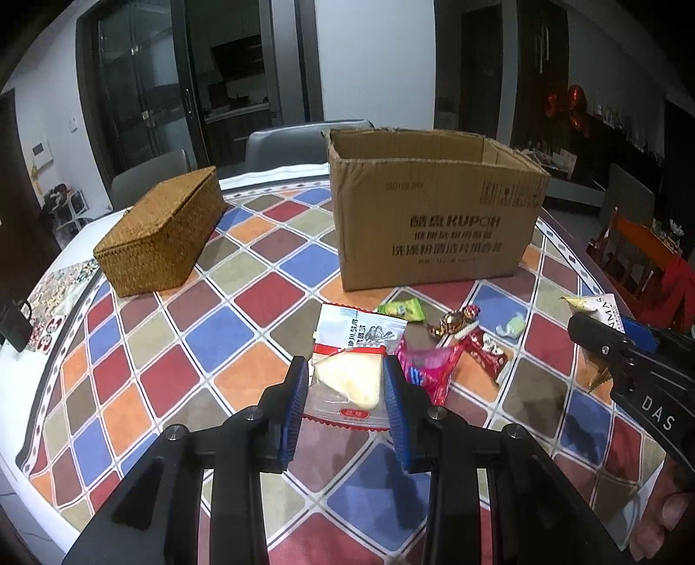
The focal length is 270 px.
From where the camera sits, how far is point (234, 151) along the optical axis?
284.6 cm

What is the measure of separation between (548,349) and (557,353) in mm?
14

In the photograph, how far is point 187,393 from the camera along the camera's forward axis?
21.6 cm

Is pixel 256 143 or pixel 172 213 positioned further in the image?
pixel 256 143

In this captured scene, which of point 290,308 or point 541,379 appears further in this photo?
point 290,308

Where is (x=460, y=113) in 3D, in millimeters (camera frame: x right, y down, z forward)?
(1498, -2344, 2607)

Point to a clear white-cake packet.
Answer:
(351, 365)

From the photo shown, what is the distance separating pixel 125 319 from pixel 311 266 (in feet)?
0.938

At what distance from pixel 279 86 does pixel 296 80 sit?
150 mm

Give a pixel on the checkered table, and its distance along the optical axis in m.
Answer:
(243, 330), 0.270 m

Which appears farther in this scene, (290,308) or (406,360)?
(290,308)

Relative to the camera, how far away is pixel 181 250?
12.78 inches

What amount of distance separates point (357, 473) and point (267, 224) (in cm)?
38.4

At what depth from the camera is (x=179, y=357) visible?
247 mm

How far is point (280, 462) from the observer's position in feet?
0.200

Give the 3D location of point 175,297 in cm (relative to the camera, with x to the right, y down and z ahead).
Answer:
(-23.1, 0.3, 31.4)

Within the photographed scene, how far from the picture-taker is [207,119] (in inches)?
98.38

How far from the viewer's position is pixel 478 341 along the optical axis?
22.1cm

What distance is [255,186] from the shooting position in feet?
1.845
